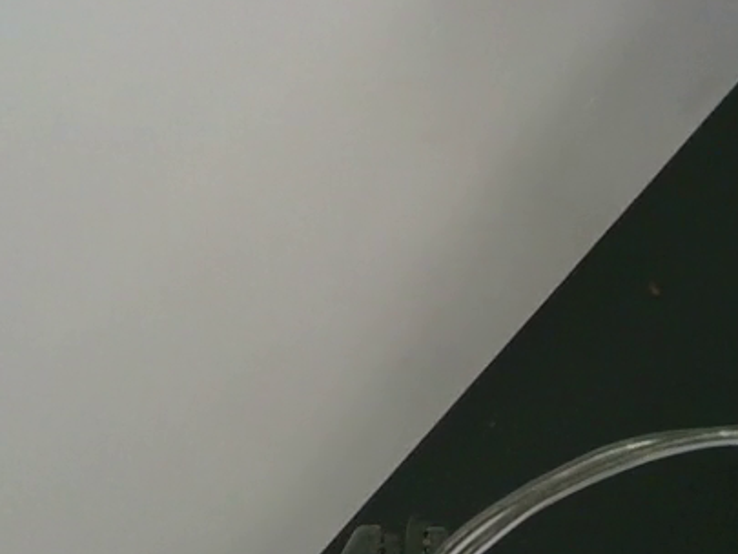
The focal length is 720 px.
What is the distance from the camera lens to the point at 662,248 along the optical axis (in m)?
0.455

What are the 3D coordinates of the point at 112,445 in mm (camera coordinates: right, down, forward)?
(-146, 96, 408)

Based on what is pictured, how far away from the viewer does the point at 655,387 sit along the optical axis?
39.5cm

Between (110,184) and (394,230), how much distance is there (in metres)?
0.161

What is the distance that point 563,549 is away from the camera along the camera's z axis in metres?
0.370

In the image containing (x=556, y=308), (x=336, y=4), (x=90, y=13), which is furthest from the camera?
(x=556, y=308)

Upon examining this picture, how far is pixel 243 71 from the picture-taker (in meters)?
0.373

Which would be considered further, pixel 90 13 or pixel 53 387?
pixel 53 387

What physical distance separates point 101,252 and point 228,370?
0.327 ft

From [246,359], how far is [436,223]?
14.2 centimetres

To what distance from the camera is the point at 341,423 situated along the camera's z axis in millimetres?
466

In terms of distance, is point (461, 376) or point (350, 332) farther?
point (461, 376)

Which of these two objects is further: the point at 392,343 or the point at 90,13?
the point at 392,343

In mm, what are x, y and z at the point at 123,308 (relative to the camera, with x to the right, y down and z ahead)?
(-130, 17, 387)

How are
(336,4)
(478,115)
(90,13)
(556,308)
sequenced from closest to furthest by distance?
(90,13) → (336,4) → (478,115) → (556,308)

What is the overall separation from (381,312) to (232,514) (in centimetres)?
16.1

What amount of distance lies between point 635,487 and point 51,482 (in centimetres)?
32.0

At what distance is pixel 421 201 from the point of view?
0.436 meters

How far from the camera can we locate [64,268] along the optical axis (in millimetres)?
369

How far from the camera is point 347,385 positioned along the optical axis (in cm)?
45.7

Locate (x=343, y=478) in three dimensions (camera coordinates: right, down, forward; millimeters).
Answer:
(-17, 136, 480)

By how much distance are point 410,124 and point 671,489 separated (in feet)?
0.798

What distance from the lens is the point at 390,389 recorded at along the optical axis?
18.58 inches
